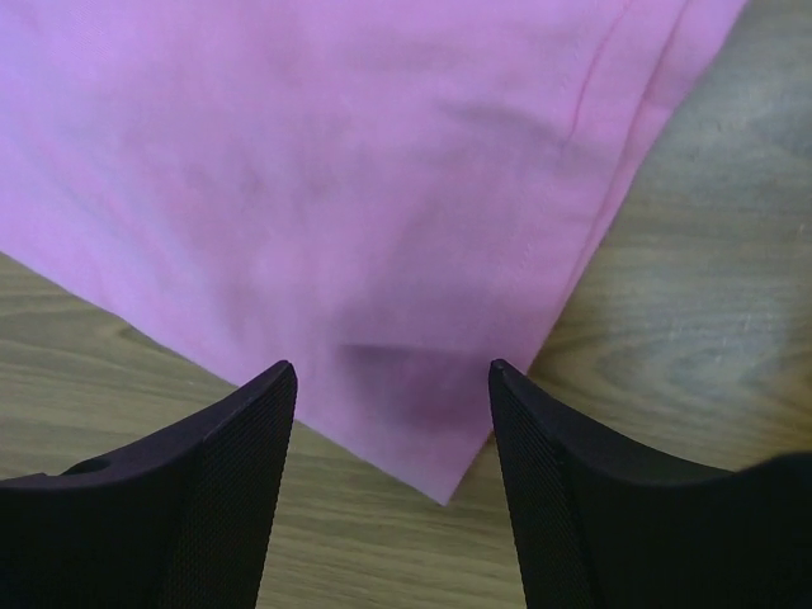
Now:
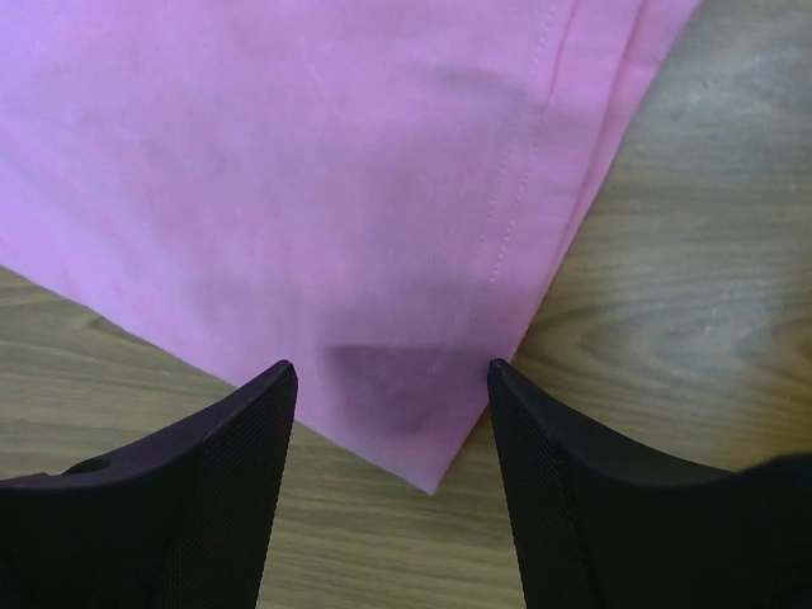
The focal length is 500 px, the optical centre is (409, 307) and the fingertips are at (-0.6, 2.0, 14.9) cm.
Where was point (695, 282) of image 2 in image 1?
[707, 313]
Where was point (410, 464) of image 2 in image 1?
[423, 475]
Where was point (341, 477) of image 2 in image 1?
[358, 489]
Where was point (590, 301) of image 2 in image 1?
[605, 328]
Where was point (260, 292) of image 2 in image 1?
[286, 305]
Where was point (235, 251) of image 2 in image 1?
[264, 266]
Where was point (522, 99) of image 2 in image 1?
[543, 135]
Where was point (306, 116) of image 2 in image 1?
[338, 142]
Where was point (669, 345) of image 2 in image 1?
[680, 373]
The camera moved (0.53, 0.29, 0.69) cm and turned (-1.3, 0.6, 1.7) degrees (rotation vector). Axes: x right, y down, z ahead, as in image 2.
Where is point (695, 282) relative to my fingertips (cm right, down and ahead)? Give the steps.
Same point in image 1: (707, 313)
Lens distortion: small
Corrected for the turn = (707, 313) rotated by (1.3, -0.6, -1.7) degrees = (700, 293)
Disparity in y = 293 − 282 = 11 px
Pixels from centre = 293 − 307 = -14 px
Depth = (focal length × move down − pixels from centre × move ahead) / disparity = (500 × 0.29 − (-14) × 0.69) / 11 = (145 − (-9.66)) / 11 = 154.66 / 11 = 14.1 cm
Right of the camera = (x − centre x) × depth / focal length = (695 − 409) × 14.1 / 500 = 8.1 cm
Down from the camera = (y − centre y) × depth / focal length = (282 − 307) × 14.1 / 500 = -0.7 cm
From the fingertips = (right, down, depth) − fingertips = (8.1, -0.7, 14.1) − (-0.6, 2.0, 14.9) = (8.7, -2.7, -0.8) cm
Between the fingers? no
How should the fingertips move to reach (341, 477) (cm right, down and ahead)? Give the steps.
Same point in image 1: (358, 489)
Lens distortion: small
Corrected for the turn = (358, 489) rotated by (1.3, -0.6, -1.7) degrees = (358, 478)
Disparity in x = 358 − 341 = 17 px
Pixels from centre = 358 − 409 = -51 px
Depth = (focal length × move right − pixels from centre × move ahead) / disparity = (500 × 0.53 − (-51) × 0.69) / 17 = (265 − (-35.19)) / 17 = 300.19 / 17 = 17.7 cm
Right of the camera = (x − centre x) × depth / focal length = (341 − 409) × 17.7 / 500 = -2.4 cm
Down from the camera = (y − centre y) × depth / focal length = (477 − 307) × 17.7 / 500 = 6.0 cm
From the fingertips = (right, down, depth) − fingertips = (-2.4, 6.0, 17.7) − (-0.6, 2.0, 14.9) = (-1.8, 4.0, 2.8) cm
Between the fingers? no
